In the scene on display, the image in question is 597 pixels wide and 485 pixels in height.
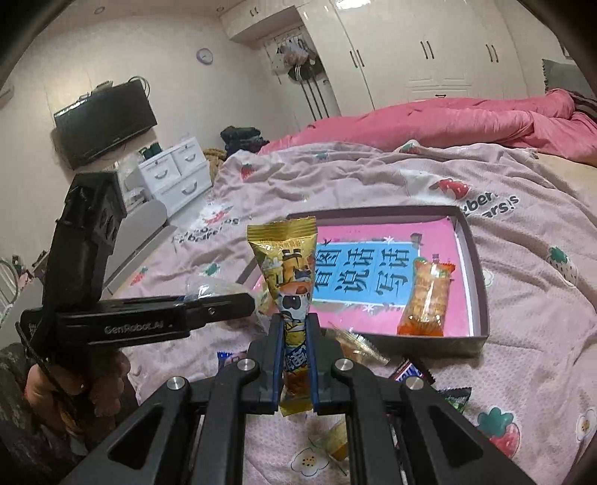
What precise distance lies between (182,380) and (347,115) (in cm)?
280.0

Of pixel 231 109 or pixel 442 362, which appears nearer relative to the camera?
pixel 442 362

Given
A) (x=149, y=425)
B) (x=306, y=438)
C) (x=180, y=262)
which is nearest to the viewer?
(x=149, y=425)

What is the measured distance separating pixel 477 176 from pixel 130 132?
6.246 ft

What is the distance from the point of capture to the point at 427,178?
36.3 centimetres

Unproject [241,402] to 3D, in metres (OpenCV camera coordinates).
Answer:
(-0.018, 0.046, 0.063)

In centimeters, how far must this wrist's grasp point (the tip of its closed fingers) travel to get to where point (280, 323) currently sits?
2.3

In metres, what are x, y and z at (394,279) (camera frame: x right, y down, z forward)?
(0.119, 0.023, 0.258)

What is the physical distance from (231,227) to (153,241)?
949 mm

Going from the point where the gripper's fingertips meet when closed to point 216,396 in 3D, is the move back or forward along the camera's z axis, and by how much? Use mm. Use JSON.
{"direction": "back", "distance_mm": 69}

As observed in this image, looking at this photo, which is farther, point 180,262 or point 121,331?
point 180,262

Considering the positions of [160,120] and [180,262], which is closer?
[180,262]

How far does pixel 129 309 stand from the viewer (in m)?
0.094

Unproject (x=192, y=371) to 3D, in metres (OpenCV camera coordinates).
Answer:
(-0.130, 0.139, 0.244)

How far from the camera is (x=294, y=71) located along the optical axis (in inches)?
95.25

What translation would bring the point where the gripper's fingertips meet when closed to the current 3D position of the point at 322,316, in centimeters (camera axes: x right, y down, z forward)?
(3.0, 2.7, 12.5)

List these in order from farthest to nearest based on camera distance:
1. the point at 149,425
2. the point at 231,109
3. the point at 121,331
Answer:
the point at 231,109, the point at 121,331, the point at 149,425

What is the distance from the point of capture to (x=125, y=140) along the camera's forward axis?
3.809 feet

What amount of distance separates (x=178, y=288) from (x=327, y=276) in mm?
289

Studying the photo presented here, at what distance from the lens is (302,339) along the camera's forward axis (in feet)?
0.360

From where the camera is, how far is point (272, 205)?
1.725 feet

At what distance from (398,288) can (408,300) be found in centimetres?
3.2

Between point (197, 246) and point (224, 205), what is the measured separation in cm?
22.5

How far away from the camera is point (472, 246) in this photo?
0.218 metres

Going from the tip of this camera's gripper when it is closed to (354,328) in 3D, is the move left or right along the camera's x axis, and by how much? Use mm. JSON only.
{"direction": "right", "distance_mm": 60}

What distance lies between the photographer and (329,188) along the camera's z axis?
504 mm

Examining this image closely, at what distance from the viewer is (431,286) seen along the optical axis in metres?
0.203
